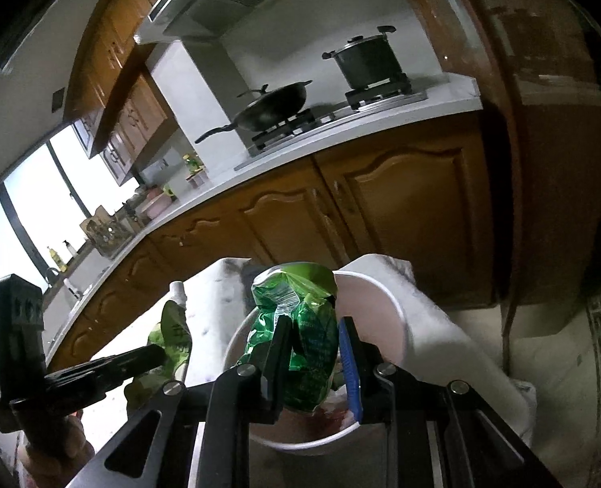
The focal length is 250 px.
(1) Which is closest to the camera between the surface at (x=347, y=225) and the white bin at (x=382, y=292)?
Solution: The white bin at (x=382, y=292).
(2) I need to know which is nearer the camera, the surface at (x=135, y=152) or the surface at (x=189, y=95).
Solution: The surface at (x=189, y=95).
(3) Compared with the surface at (x=233, y=301), is the surface at (x=193, y=144) farther from the camera?
Solution: Yes.
(4) Is the surface at (x=217, y=144) more than 70 inches from where the picture was taken?
Solution: No.
